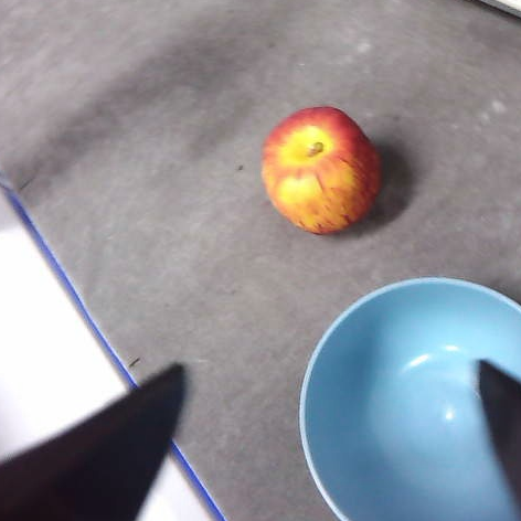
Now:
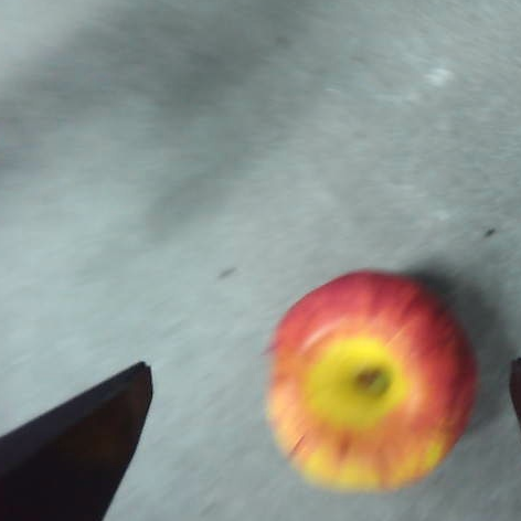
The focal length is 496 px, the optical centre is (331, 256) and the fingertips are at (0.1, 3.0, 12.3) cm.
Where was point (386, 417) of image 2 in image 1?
[321, 159]
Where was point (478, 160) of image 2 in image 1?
[387, 84]
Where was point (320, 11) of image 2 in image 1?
[293, 27]
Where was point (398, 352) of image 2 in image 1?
[326, 127]
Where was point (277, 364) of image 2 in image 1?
[264, 155]
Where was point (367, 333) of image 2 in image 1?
[310, 124]
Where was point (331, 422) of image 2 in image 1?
[292, 166]
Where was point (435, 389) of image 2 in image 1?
[346, 142]
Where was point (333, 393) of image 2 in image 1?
[294, 157]
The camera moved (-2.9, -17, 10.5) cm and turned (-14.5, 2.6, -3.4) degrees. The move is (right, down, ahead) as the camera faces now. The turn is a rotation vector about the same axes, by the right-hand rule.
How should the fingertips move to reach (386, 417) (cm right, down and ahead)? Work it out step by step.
Same point in image 1: (321, 159)
Lens distortion: small
Corrected for the turn = (321, 159) rotated by (14.5, -2.6, 3.4) degrees = (307, 17)
Parallax in y = 17 - 417 = -400 px
Pixels from centre = 17 - 256 = -239 px
Depth = (focal length × move down - pixels from centre × move ahead) / parallax = (496 × (-17) - (-239) × 10.5) / (-400) = (-8432 - (-2509.5)) / (-400) = -5922.5 / (-400) = 14.8 cm
Right of the camera = (x - centre x) × depth / focal length = (386 - 331) × 14.8 / 496 = 1.6 cm
Down from the camera = (y - centre y) × depth / focal length = (417 - 256) × 14.8 / 496 = 4.8 cm
From the fingertips = (right, down, depth) - fingertips = (1.6, 4.8, 14.8) - (0.1, 3.0, 12.3) = (1.5, 1.8, 2.5) cm
Would closing now pinch that exact spot? no
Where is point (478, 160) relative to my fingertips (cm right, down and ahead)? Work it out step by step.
Same point in image 1: (387, 84)
Lens distortion: small
Corrected for the turn = (387, 84) rotated by (14.5, -2.6, 3.4) degrees = (386, -69)
Parallax in y = -69 - 160 = -229 px
Pixels from centre = -69 - 256 = -325 px
Depth = (focal length × move down - pixels from centre × move ahead) / parallax = (496 × (-17) - (-325) × 10.5) / (-229) = (-8432 - (-3412.5)) / (-229) = -5019.5 / (-229) = 21.9 cm
Right of the camera = (x - centre x) × depth / focal length = (478 - 331) × 21.9 / 496 = 6.5 cm
Down from the camera = (y - centre y) × depth / focal length = (160 - 256) × 21.9 / 496 = -4.2 cm
From the fingertips = (right, down, depth) - fingertips = (6.5, -4.2, 21.9) - (0.1, 3.0, 12.3) = (6.4, -7.2, 9.6) cm
Would closing now pinch that exact spot? no
